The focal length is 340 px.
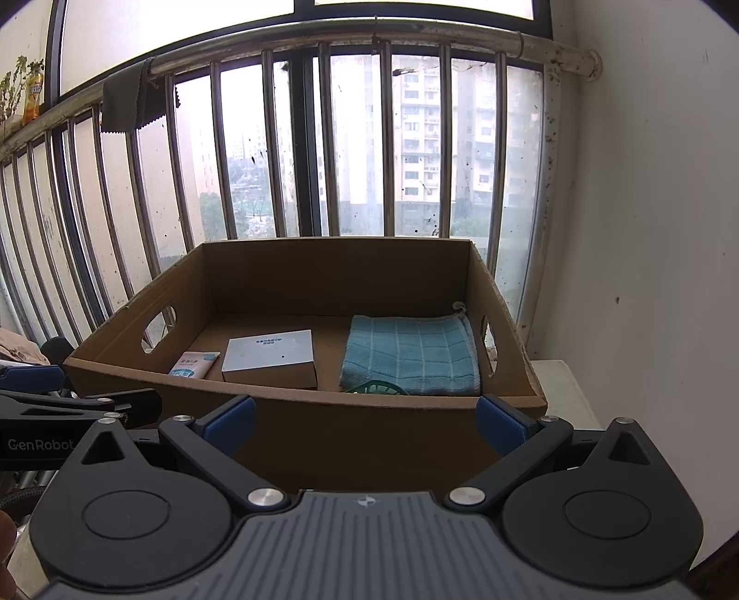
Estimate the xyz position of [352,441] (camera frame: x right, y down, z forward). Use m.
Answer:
(-0.008, 0.074, 0.192)

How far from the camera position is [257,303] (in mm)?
465

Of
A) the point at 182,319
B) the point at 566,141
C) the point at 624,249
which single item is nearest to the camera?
the point at 182,319

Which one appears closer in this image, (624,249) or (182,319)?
(182,319)

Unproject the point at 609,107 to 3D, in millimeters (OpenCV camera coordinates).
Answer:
(502, -427, 478)

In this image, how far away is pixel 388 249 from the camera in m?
0.414

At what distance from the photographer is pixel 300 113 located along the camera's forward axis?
24.65 inches

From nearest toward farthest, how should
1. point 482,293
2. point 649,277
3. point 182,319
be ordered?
point 482,293
point 182,319
point 649,277

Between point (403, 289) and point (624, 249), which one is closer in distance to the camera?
point (403, 289)

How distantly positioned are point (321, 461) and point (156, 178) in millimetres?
773

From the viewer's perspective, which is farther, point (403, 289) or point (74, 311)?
point (74, 311)

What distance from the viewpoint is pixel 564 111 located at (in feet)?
1.877

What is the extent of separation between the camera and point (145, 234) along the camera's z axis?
27.71 inches

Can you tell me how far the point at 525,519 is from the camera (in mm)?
45

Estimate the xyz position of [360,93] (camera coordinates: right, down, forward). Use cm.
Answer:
(-1.1, -43.9, 58.2)

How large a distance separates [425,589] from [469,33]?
0.740m

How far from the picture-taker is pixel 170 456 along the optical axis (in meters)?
0.070

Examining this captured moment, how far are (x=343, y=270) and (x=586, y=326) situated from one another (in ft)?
2.025

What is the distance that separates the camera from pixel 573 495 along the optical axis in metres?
0.049

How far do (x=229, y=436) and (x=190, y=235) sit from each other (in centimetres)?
75.5

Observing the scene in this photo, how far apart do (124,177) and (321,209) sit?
0.516 metres

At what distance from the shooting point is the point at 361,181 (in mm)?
679

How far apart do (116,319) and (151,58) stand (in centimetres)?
63.5
